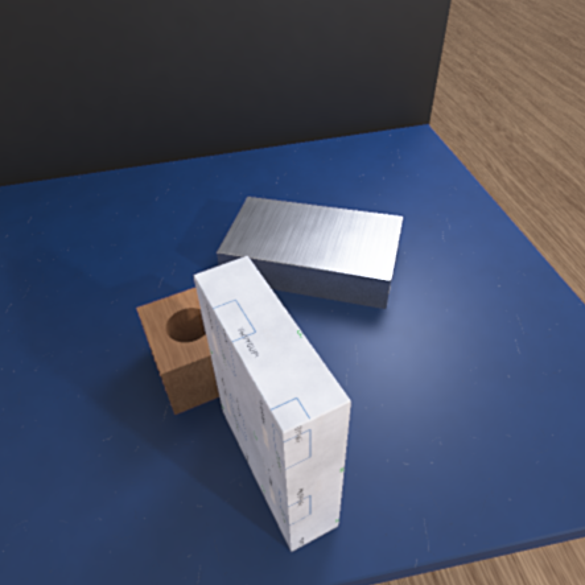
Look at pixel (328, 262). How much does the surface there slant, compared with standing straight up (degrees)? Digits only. 89
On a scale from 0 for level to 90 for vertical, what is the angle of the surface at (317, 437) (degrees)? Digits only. 90
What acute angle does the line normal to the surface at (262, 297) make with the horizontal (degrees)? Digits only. 90
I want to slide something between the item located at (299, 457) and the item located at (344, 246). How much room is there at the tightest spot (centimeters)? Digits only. 16.8
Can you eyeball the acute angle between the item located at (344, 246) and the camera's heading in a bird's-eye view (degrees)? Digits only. 74
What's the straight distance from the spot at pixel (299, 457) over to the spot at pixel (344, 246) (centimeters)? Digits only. 38.7
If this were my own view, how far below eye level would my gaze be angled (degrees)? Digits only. 46
